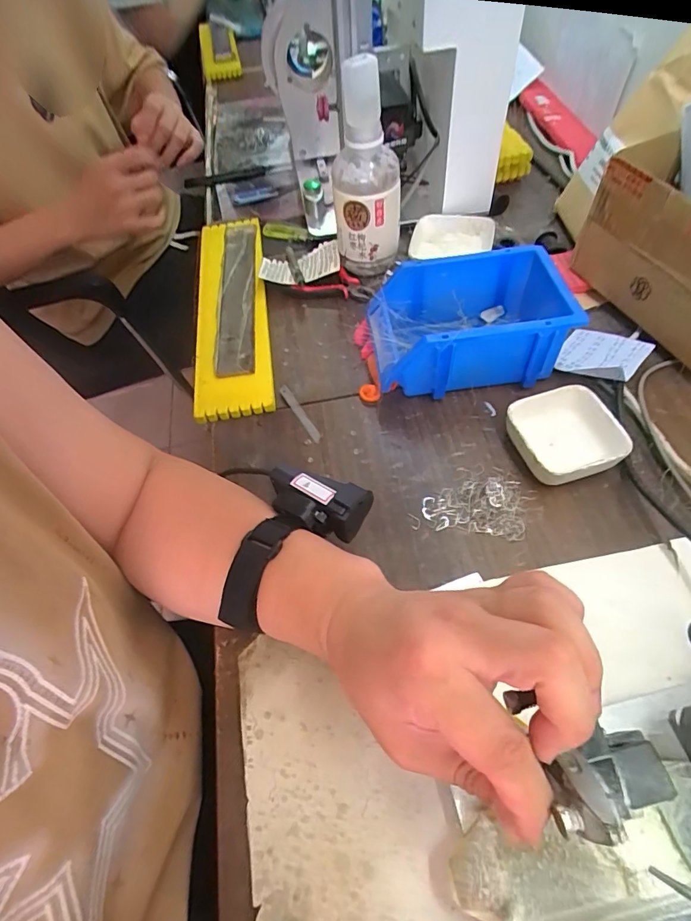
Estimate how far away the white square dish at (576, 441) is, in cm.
40.9
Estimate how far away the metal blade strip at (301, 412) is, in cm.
45.9
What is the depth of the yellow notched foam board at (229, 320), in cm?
55.8
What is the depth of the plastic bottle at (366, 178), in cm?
52.0
